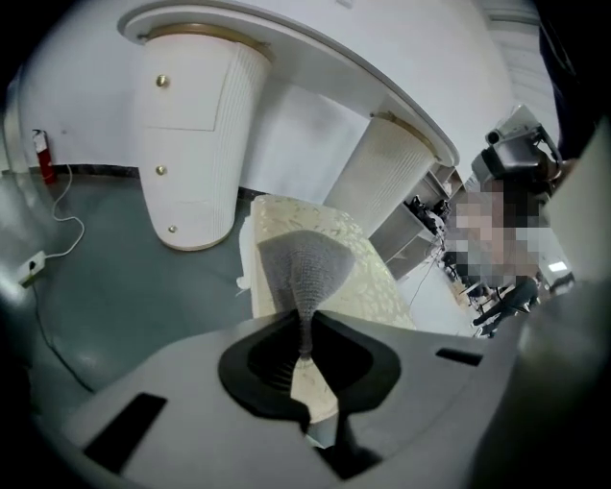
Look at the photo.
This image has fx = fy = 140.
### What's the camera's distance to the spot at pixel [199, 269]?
48.8 cm.

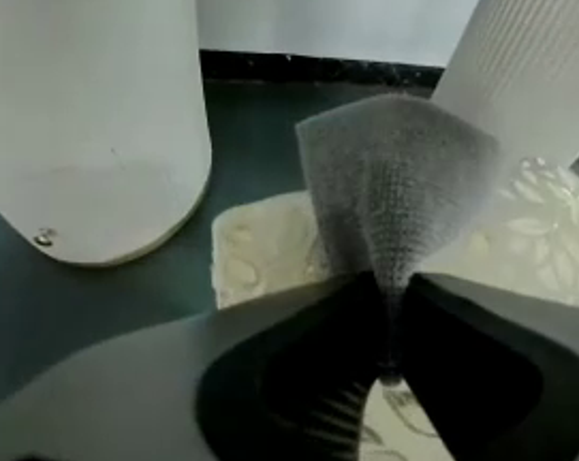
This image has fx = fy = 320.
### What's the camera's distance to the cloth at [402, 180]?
10.1 cm.

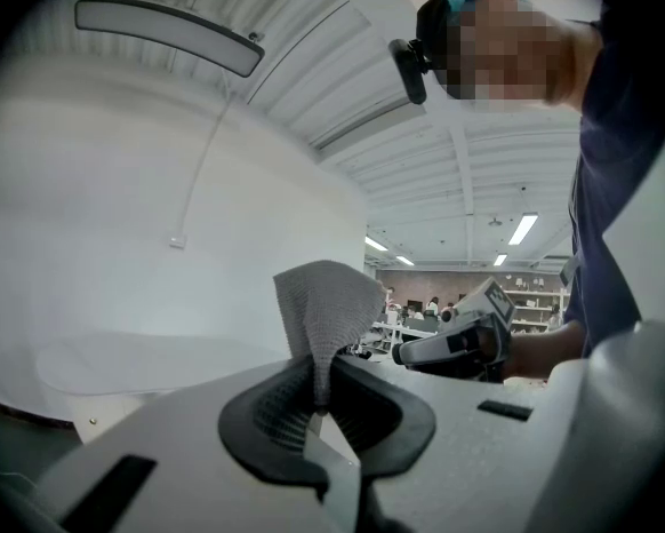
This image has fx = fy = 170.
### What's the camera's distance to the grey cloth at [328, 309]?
10.5 cm.

